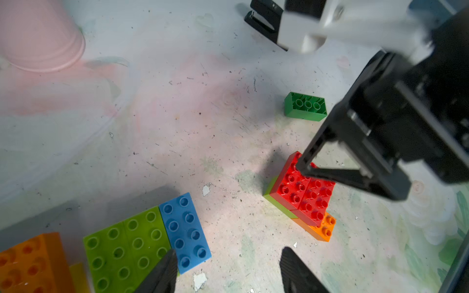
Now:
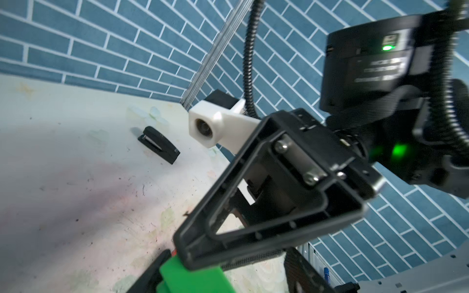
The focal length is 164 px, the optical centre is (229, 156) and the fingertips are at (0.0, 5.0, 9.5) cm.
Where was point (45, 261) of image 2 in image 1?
[184, 144]
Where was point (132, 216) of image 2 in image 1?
[245, 113]
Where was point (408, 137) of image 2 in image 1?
out of view
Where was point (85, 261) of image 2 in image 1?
[211, 150]
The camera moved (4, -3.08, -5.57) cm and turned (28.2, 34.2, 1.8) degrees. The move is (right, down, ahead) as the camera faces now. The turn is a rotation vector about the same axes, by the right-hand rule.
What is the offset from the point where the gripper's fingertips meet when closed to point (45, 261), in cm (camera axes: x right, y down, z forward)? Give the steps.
In image 1: (184, 144)
Lens distortion: small
Without the rotation = (184, 144) rotated by (-28.2, -34.2, -1.8) degrees = (17, 254)
Parallax in x = 17 - 45 = -28 px
Pixels from centre = 17 - 229 = -212 px
Depth = (focal length * move right - pixels from centre * move ahead) / parallax = (164 * 4 - (-212) * (-5.57)) / (-28) = (656 - 1180.84) / (-28) = -524.84 / (-28) = 18.7 cm
Right of the camera ≈ -21.1 cm
Down from the camera ≈ 11.1 cm
Offset = (right, down, depth) - fingertips = (-21.1, 11.1, 18.7) - (0.0, 5.0, 9.5) = (-21.1, 6.1, 9.2) cm
Between the fingers? no
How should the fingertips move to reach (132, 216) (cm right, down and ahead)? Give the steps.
In image 1: (245, 113)
Lens distortion: small, but non-square pixels can throw off triangulation
Depth ≈ 28.1 cm
Right of the camera ≈ -16.5 cm
Down from the camera ≈ 9.5 cm
Offset = (right, down, depth) - fingertips = (-16.5, 9.5, 28.1) - (0.0, 5.0, 9.5) = (-16.5, 4.5, 18.6) cm
Between the fingers? no
